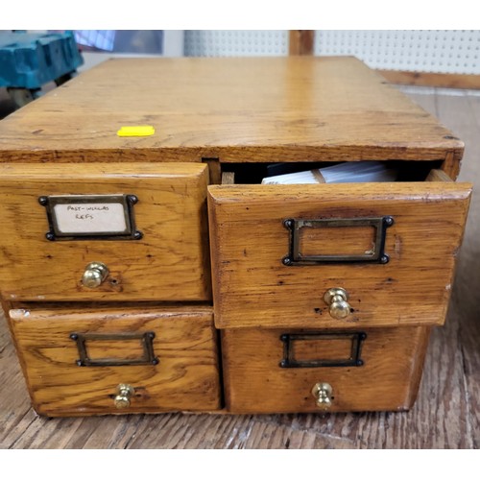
distance camera the white paper label at (90, 218)
(Unit: mm) Number only. 524
In this picture, how far from the camera is the brass drawer knob at (337, 302)? (Unit: mm) Number only. 512
Camera distance of the brass label holder at (340, 224)? (Unit: mm) Number only. 495
Next, the distance between the white paper label at (90, 218) and the brass drawer knob at (337, 302). (Unit: mm) Number only. 176
distance camera the drawer front at (335, 253)
(Unit: mm) Number only. 508
Give the depth of the spot at pixel (242, 395) relative to the camera. (Unit: mm) Number only. 605
